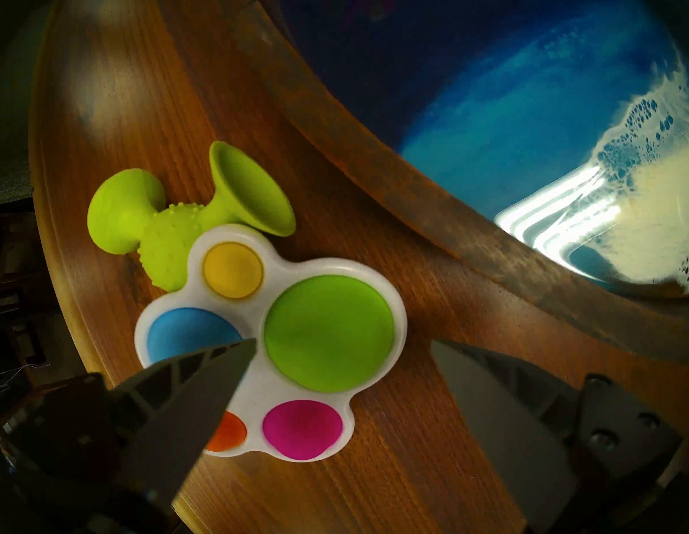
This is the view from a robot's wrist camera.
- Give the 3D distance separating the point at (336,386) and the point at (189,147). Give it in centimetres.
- 16.0 centimetres.
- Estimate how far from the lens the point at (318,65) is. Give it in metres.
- 0.117 metres.
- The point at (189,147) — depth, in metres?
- 0.155 metres.
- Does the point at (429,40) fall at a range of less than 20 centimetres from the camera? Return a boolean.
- True
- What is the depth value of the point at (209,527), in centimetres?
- 21.4 centimetres.
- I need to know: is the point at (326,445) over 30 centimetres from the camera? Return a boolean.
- False
